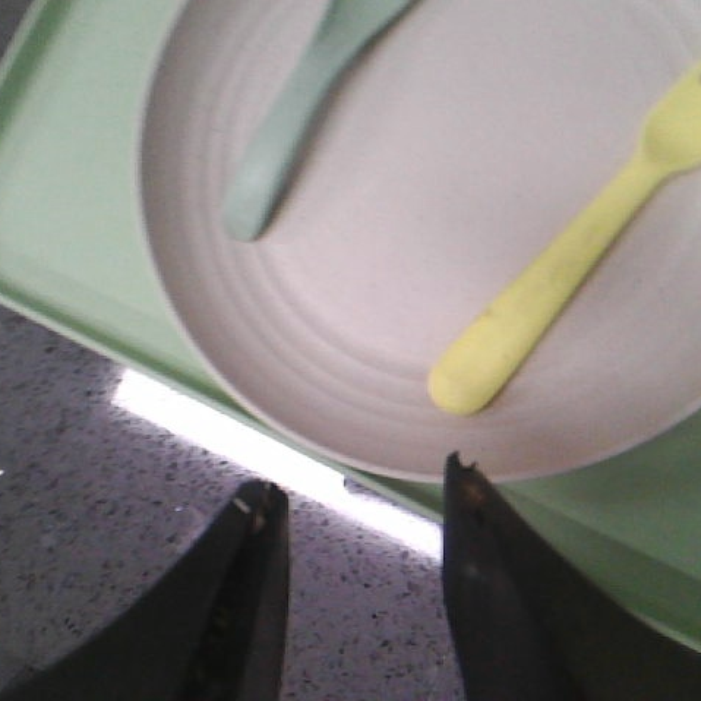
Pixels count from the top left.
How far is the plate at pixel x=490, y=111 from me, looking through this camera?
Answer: 0.259 meters
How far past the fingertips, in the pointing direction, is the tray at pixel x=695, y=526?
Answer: 0.102 meters
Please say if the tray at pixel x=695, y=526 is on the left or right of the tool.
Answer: right
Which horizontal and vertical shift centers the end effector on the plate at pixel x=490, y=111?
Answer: right 0.047 meters and up 0.054 meters
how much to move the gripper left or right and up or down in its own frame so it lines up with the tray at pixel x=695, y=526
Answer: right 0.109 meters and down 0.071 meters
